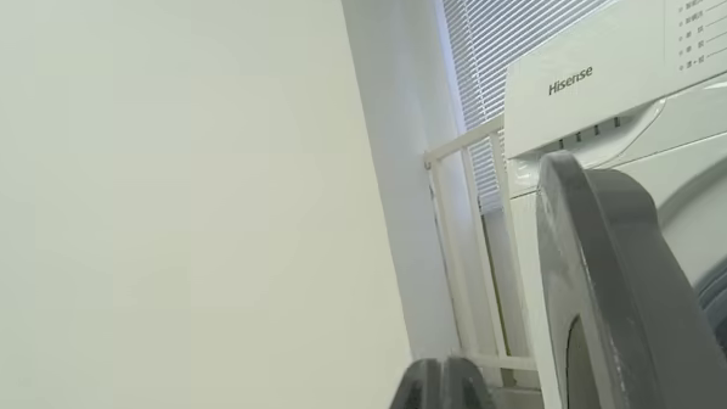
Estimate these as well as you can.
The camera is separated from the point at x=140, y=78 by 1.81 metres.
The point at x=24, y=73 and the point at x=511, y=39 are 1.44 metres apart.
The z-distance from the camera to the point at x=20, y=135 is 1.96 metres.
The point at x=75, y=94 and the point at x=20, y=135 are 0.25 metres apart.
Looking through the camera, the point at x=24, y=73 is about 1.93 metres away.
